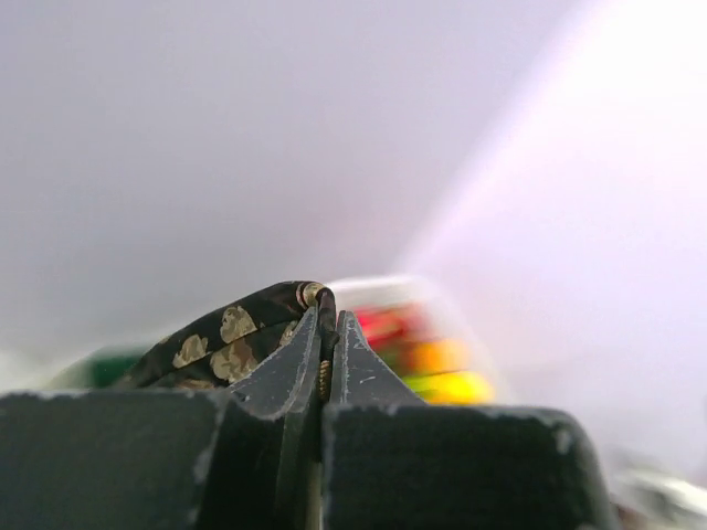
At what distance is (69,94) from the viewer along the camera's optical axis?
0.311m

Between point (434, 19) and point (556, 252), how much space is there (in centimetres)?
41.6

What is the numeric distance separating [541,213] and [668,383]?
30.7 centimetres

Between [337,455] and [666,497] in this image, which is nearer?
[337,455]

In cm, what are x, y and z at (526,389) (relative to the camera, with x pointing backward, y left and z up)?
(-76.8, -31.1, -21.7)

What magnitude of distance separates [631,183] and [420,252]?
38.7cm

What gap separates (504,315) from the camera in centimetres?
77.6

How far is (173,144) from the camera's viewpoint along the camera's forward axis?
39.2 cm

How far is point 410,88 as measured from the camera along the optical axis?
1.702 ft

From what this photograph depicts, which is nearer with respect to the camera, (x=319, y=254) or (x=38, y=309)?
(x=38, y=309)

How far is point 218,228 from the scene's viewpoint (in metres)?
0.512

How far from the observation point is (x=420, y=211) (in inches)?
30.63

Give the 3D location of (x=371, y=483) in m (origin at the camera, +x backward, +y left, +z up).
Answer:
(-0.030, -0.001, -0.015)

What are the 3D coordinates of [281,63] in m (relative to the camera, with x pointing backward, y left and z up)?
(-0.395, 0.065, 0.188)

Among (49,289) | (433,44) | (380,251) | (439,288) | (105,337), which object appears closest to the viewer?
(49,289)

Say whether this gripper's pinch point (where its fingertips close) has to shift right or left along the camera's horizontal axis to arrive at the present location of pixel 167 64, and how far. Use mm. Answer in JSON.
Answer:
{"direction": "left", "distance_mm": 139}

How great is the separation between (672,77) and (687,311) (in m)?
0.314

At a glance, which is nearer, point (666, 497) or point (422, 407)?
point (422, 407)

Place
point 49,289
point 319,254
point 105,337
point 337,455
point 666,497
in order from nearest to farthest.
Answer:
1. point 337,455
2. point 666,497
3. point 49,289
4. point 105,337
5. point 319,254

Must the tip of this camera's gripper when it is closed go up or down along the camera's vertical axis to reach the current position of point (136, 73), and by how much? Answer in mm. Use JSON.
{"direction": "up", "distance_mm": 166}

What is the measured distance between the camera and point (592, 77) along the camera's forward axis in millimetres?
624

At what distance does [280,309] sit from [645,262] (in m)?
0.636

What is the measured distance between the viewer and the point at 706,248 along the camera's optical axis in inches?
22.24

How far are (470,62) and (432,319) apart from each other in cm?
45.9

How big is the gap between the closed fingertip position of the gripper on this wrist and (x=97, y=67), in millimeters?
289

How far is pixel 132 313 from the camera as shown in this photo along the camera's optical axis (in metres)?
0.539

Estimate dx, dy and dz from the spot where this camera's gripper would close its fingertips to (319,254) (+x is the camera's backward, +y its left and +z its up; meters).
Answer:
(-0.543, 0.046, 0.039)
